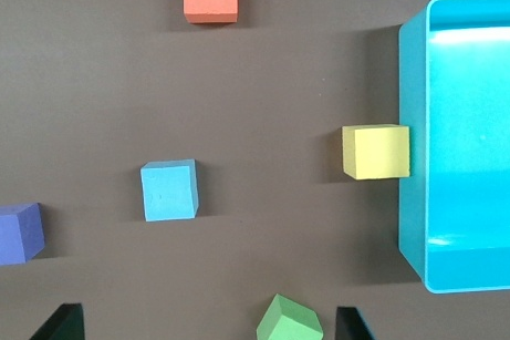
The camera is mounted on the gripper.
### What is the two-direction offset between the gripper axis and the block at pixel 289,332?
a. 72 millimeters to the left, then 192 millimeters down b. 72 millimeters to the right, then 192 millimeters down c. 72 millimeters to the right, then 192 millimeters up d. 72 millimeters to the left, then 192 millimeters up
b.

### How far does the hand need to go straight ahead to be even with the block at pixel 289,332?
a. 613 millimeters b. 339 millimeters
b.

